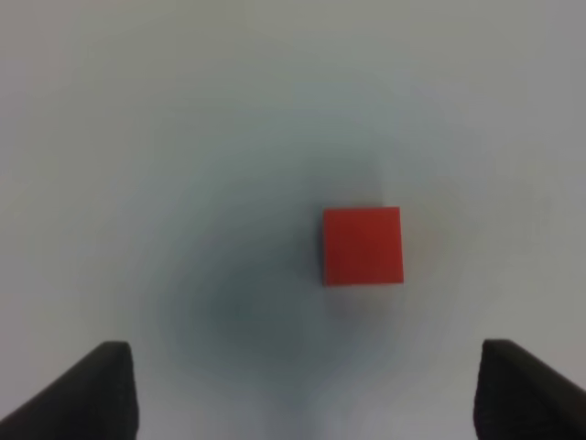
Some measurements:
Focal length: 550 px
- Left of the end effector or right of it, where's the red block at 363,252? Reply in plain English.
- Horizontally, the red block at 363,252 is offset from the gripper to the right.
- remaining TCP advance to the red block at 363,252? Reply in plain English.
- The approach-axis offset between the TCP and the red block at 363,252 is 0.159 m.
